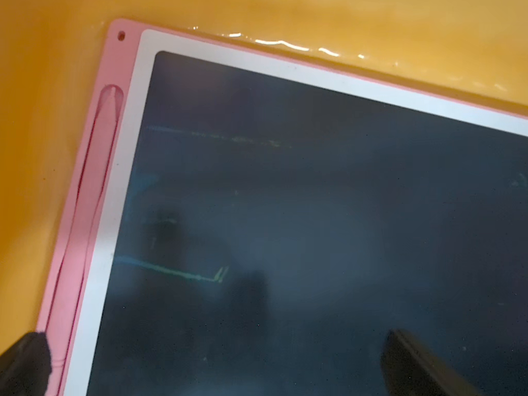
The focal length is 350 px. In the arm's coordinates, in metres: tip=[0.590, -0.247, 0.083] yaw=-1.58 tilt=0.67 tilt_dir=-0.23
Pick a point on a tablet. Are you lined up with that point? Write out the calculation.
Tablet: at (352, 232)
Going straight down, the gripper lands at: (198, 307)
Error right in the picture: about 0.073 m
Error up in the picture: about 0.030 m
Picture right, in the arm's axes = (cos(yaw), sin(yaw)) = (cos(-1.58), sin(-1.58)) = (-0.009, -1.000)
Picture up, in the arm's axes = (-sin(yaw), cos(yaw)) = (1.000, -0.009)
Move = error right * picture right + error up * picture up = 0.073 * (-0.009, -1.000) + 0.030 * (1.000, -0.009) = (0.029, -0.073) m
Goal = tip + move = (0.590, -0.247) + (0.029, -0.073) = (0.619, -0.320) m
Length of the move = sqrt(0.029^2 + (-0.073)^2) = 0.079 m
Lined up (within 0.02 m)? 0.079 >= 0.02, so no
